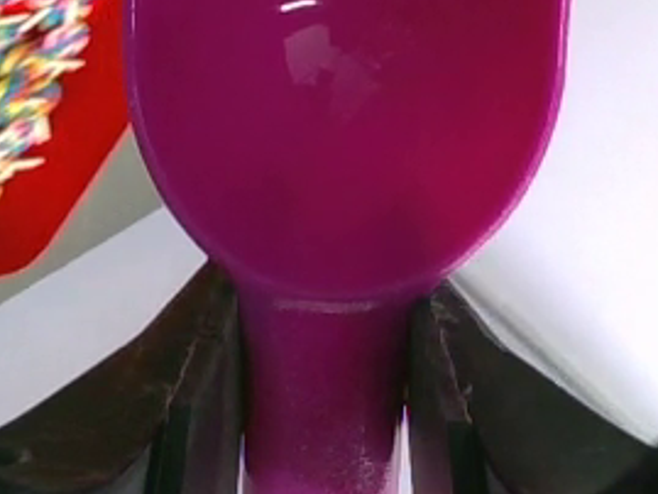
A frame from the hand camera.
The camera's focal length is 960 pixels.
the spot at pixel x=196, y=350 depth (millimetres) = 100
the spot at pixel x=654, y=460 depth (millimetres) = 39
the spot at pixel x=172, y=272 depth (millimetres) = 780
